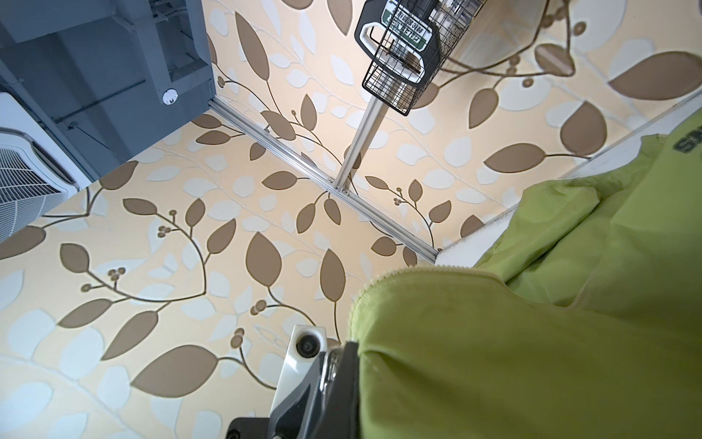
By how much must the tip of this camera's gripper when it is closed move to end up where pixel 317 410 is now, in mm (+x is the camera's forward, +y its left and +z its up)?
(40, 22, -50)

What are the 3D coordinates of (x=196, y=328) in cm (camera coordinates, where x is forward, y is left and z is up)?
(58.2, 38.8, -25.5)

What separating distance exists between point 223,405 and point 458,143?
0.77 metres

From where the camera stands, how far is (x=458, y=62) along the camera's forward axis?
1.553ft

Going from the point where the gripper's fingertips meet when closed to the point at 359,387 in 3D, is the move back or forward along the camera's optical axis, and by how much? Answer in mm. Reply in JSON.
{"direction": "back", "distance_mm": 24}

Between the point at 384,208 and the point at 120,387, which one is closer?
the point at 120,387

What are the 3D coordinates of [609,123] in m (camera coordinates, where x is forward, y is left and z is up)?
(0.434, -0.442, 0.150)

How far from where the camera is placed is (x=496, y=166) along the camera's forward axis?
1.901 feet

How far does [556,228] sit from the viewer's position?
1.130ft

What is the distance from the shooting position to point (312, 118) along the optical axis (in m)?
0.73

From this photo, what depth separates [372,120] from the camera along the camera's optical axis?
0.62 metres

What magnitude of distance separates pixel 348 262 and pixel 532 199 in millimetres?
525

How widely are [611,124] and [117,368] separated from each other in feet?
3.44

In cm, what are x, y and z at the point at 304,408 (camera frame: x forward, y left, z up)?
(14.8, 3.3, -11.0)

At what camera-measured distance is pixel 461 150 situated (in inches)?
23.25

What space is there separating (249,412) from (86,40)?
295.2 cm

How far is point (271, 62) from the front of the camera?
0.66 m

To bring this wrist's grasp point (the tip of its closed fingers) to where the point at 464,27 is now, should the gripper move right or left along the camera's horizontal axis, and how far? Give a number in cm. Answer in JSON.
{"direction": "right", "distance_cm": 13.1}

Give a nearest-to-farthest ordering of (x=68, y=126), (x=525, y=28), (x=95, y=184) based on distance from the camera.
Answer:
(x=525, y=28) < (x=95, y=184) < (x=68, y=126)

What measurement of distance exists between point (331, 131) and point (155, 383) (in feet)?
2.29

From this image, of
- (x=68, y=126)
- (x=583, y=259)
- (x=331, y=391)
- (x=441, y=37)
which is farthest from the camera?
(x=68, y=126)

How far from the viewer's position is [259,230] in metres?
0.74

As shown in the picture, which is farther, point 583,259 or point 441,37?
point 441,37

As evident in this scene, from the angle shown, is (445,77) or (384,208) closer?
(445,77)

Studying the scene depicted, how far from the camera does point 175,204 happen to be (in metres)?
0.69

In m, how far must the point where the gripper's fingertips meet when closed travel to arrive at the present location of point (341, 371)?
0.02

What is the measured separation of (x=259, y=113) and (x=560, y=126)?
82.0 centimetres
